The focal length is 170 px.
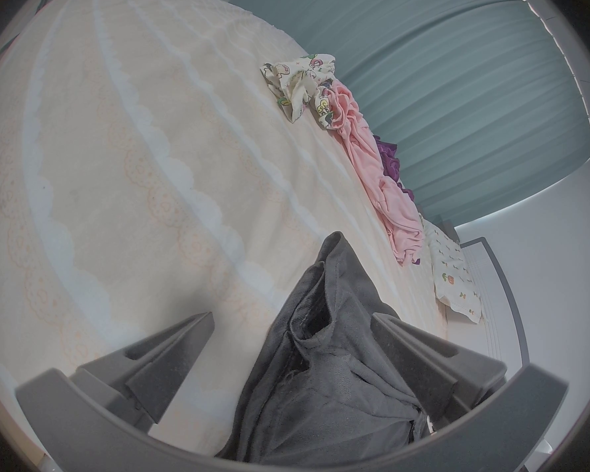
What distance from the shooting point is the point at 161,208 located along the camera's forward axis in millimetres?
79

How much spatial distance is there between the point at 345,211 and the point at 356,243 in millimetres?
46

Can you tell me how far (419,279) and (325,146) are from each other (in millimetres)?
489

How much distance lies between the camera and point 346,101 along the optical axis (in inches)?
10.19

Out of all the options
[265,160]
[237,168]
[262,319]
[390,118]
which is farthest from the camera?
[390,118]

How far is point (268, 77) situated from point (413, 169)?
1493mm

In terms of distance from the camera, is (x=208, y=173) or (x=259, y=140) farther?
(x=259, y=140)

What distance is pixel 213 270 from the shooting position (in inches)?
3.54

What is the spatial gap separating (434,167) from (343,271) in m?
1.597

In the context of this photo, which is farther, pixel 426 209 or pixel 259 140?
pixel 426 209

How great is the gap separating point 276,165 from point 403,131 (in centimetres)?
149.1

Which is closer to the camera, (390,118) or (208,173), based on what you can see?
(208,173)

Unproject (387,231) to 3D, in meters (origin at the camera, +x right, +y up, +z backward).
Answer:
(0.202, 0.009, -0.348)

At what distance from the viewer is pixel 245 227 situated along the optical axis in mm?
115

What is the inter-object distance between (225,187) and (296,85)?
0.613 feet

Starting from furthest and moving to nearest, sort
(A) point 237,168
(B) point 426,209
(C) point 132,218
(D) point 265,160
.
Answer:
(B) point 426,209 → (D) point 265,160 → (A) point 237,168 → (C) point 132,218

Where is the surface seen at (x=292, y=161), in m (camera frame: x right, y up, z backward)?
(-0.003, 0.083, -0.181)

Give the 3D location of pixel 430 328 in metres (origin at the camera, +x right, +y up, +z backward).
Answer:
(0.460, -0.314, -0.448)

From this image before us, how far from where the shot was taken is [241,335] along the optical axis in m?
0.087

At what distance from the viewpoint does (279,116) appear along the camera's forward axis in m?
0.198

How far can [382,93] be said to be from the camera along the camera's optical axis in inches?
39.12

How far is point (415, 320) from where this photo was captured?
335 mm

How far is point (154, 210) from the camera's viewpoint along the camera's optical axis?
2.96 inches
